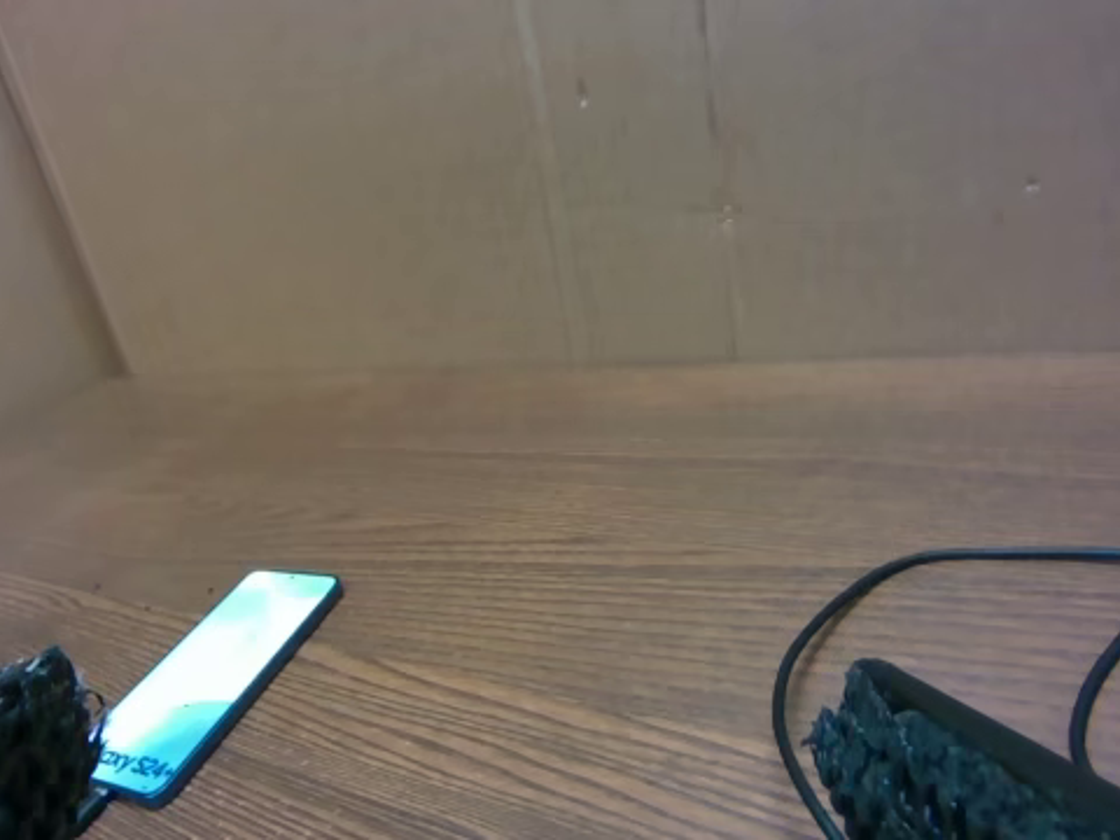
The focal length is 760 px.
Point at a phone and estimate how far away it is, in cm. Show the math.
Location: (183, 708)
Edge pixels: (112, 789), (295, 571)
Apparent size = sqrt((295 - 112)^2 + (789 - 571)^2) = 285 px
Physical size ≈ 15.4 cm
Depth = focal length * physical size / apparent size = 760 * 15.4 / 285 = 41.1 cm
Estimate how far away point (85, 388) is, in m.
1.048
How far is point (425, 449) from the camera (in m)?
0.613
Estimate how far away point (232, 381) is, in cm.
91.4
